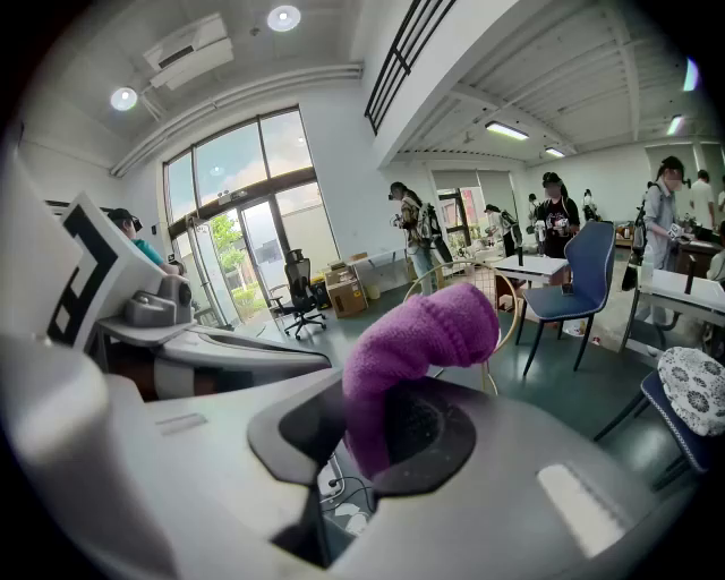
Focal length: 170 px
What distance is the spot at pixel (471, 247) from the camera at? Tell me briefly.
3.80 meters.
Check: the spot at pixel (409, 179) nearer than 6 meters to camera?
Yes.
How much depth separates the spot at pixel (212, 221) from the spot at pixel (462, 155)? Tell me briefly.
Roughly 0.45 meters farther from the camera.
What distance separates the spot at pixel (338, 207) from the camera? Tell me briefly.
About 2.98 meters from the camera.
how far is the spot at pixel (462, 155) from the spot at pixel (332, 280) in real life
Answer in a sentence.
They're about 4.17 meters apart.
